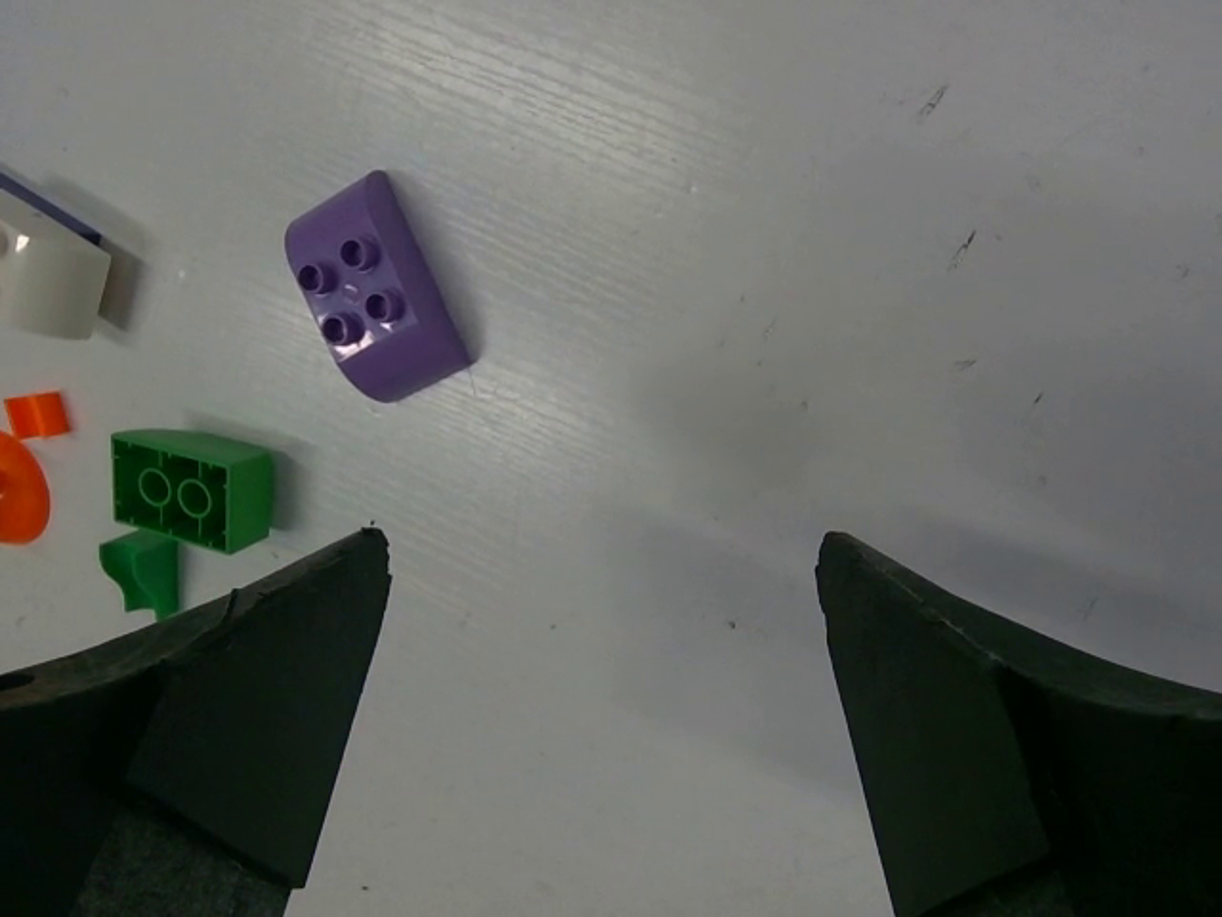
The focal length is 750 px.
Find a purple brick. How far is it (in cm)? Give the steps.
Location: (371, 287)
Endpoints: (329, 200), (415, 391)
Span in the image = √((415 − 329)² + (391 − 200)²) = 209 px
Real span ≈ 6.0 cm
Depth = focal length × real span / span in the image = 750 × 6.0 / 209 = 21.5 cm
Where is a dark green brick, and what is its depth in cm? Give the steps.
Location: (188, 486)
Endpoints: (112, 472), (273, 505)
Span in the image = √((273 − 112)² + (505 − 472)²) = 164 px
Real span ≈ 5.3 cm
Depth = focal length × real span / span in the image = 750 × 5.3 / 164 = 24.2 cm
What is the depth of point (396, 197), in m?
0.224
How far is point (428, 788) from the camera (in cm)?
27.4
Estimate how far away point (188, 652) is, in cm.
8.6
